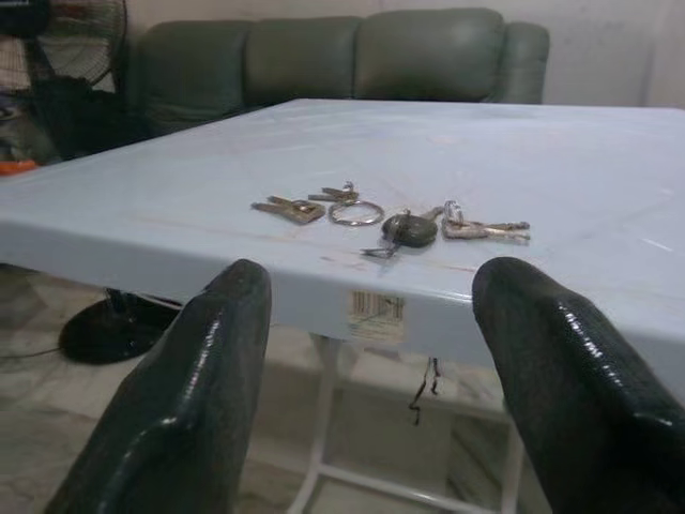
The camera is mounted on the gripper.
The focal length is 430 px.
Prompt: Not the pixel distance, the real one: how far is the keys at (391, 220) from the point at (551, 381)?
Response: The distance separating the keys at (391, 220) and the point at (551, 381) is roughly 22.4 cm.

Prompt: Not the pixel distance, the real one: how far is the point at (602, 374) from the point at (35, 250)?
Response: The distance separating the point at (602, 374) and the point at (35, 250) is roughly 35.4 cm.

Prompt: Not the pixel distance, the real one: how far is the point at (363, 310) from the point at (605, 245)?
Response: The distance separating the point at (363, 310) and the point at (605, 245) is roughly 16.1 cm.

Prompt: Not the pixel distance, the real one: how far is the point at (484, 208) from the point at (89, 257)?
Response: The distance separating the point at (484, 208) and the point at (89, 257) is roughly 28.3 cm.

Prompt: How far is the point at (363, 310) from me, looking through this camera?
Response: As far as I can tell, the point at (363, 310) is 23.8 cm from the camera.

Prompt: What depth does the camera see the keys at (391, 220) at?
Response: The distance from the camera to the keys at (391, 220) comes out to 29.0 cm.

Prompt: Which object has the greater depth, the point at (89, 257) or the point at (551, 381)?
Response: Of the point at (89, 257) and the point at (551, 381), the one farther from the camera is the point at (89, 257).

